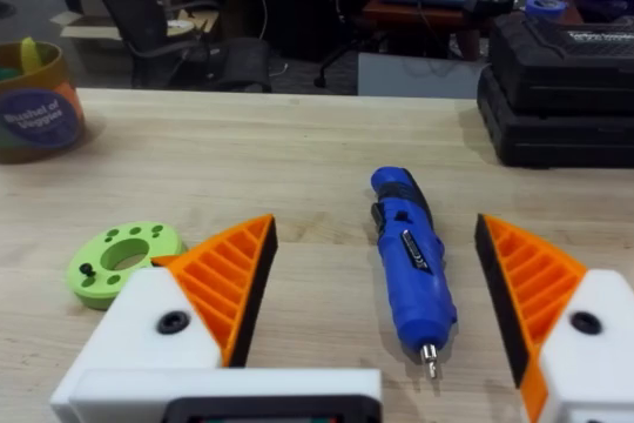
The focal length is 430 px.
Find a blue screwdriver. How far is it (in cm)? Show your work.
Pixel: (412, 264)
Opposite edges: (385, 276), (444, 264)
Apparent span = √((444 - 385)² + (276 - 264)²) = 60 px
Actual span ≈ 4.7 cm
Depth = focal length · actual span / apparent span = 430 · 4.7 / 60 = 33.7 cm
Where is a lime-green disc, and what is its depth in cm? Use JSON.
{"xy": [117, 259], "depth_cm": 37.8}
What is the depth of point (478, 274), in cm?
37.6
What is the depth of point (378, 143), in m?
0.54
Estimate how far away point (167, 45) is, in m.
1.65
